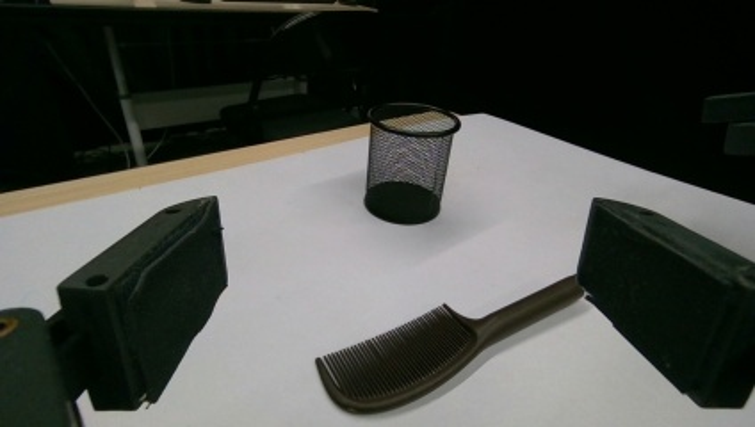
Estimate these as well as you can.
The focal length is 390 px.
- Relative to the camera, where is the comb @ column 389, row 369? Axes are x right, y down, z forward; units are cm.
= (0.7, 9.8, 24.3)
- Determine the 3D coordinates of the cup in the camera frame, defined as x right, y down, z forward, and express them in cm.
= (3.7, -5.0, 35.6)
